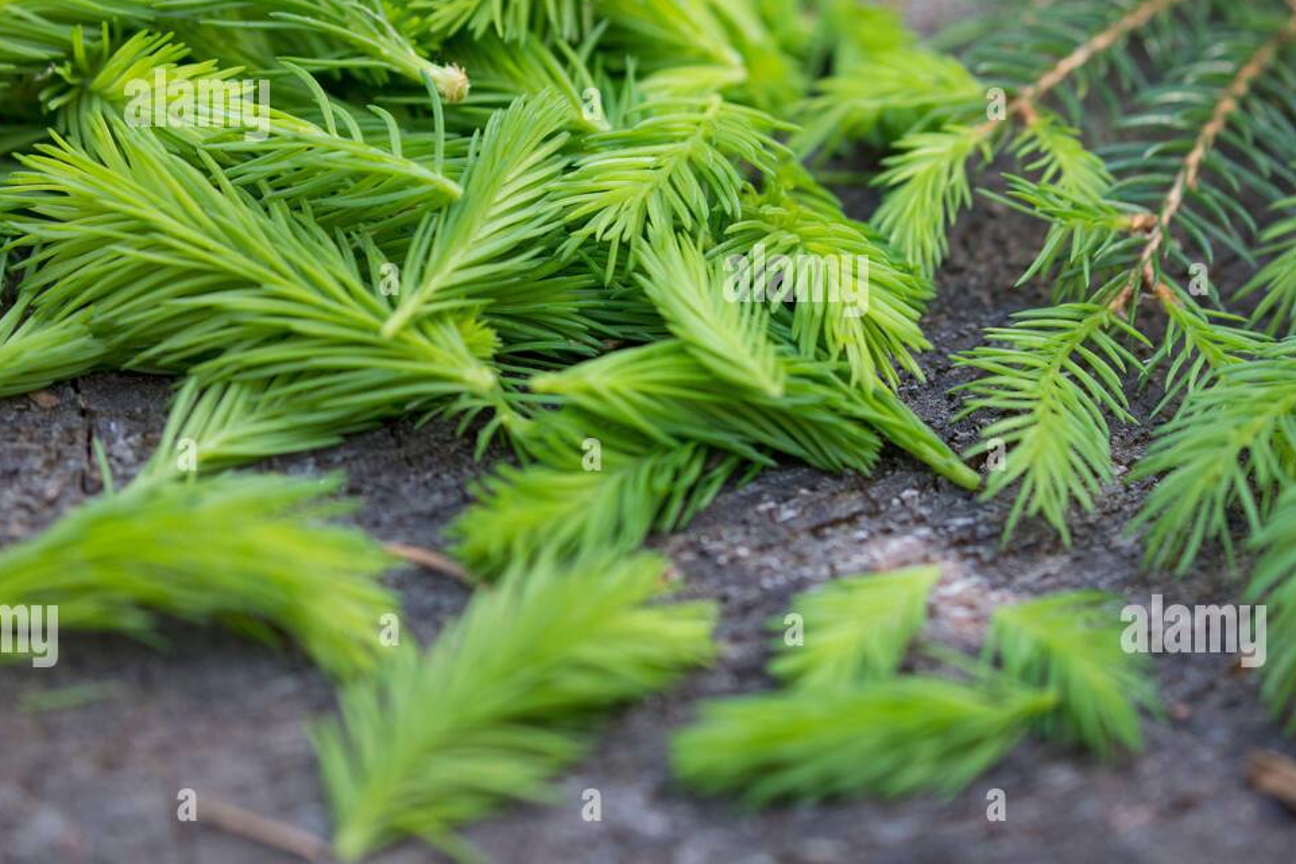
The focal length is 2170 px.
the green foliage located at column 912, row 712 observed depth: 0.231 metres
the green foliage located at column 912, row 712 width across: 0.024 metres
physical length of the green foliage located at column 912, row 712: 0.052 metres
